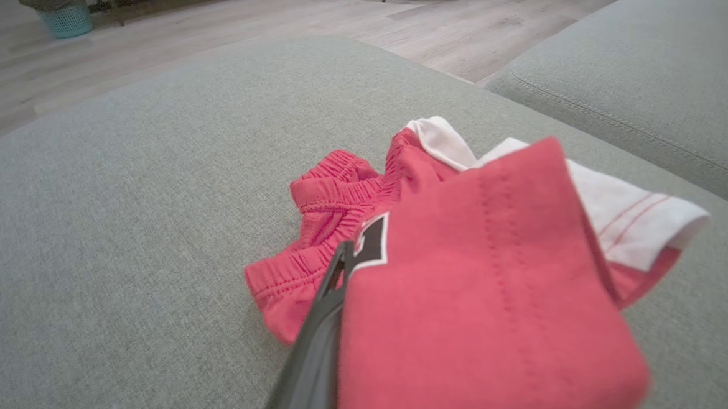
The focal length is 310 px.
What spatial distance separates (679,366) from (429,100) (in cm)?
25.9

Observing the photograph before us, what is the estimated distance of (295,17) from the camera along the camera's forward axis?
62.09 inches

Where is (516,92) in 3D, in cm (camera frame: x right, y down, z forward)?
(21.8, -16.1, 45.6)

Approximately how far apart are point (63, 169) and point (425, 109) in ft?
0.997

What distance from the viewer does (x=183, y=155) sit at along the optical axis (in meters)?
0.233

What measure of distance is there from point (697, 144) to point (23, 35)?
2.427 metres

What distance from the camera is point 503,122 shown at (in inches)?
11.26

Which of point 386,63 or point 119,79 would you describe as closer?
point 386,63

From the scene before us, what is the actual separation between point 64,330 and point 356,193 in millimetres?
171

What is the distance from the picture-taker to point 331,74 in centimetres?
34.0

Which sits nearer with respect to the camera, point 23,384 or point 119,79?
point 23,384

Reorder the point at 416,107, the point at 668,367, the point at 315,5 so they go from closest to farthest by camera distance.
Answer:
the point at 668,367 → the point at 416,107 → the point at 315,5

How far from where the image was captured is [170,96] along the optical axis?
30.3cm

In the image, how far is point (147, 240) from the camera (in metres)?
0.180

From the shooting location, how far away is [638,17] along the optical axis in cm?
61.9

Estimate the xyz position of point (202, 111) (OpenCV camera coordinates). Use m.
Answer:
(-0.145, -0.084, 0.277)

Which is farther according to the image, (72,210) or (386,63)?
(386,63)

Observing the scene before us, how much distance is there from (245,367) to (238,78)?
29.7 cm

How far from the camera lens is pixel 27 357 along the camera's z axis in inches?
5.58

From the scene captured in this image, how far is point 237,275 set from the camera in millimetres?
162

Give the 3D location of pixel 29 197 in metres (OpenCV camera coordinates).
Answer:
(-0.249, -0.006, 0.212)

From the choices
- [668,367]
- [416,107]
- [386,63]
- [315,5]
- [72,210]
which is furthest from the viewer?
[315,5]

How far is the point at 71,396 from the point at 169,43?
1.581 m
